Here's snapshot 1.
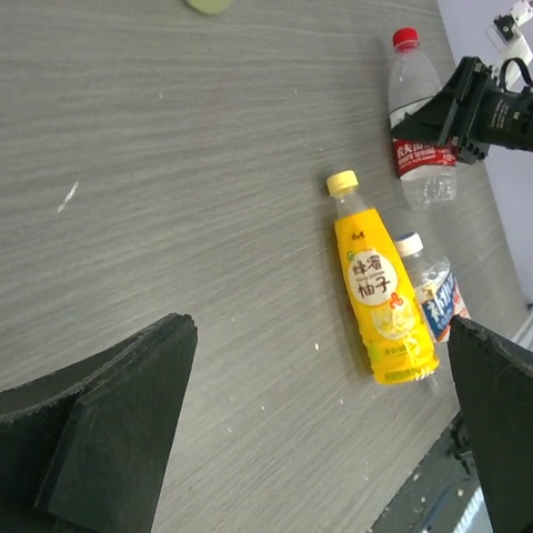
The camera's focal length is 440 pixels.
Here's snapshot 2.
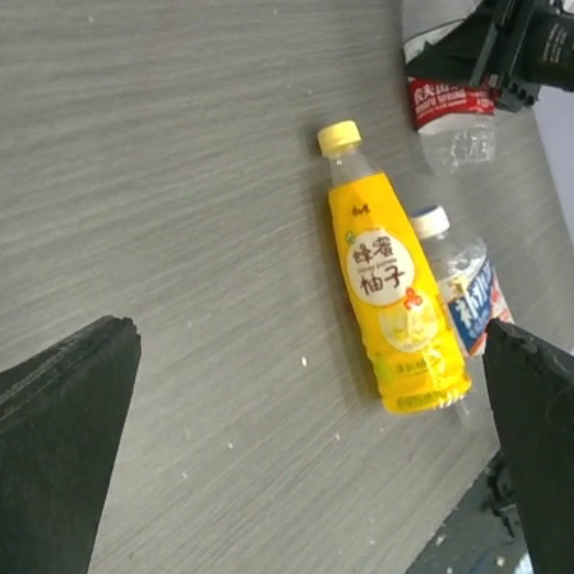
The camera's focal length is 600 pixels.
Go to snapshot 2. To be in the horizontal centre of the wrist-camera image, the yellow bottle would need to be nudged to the left.
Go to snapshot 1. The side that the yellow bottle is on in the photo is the right.
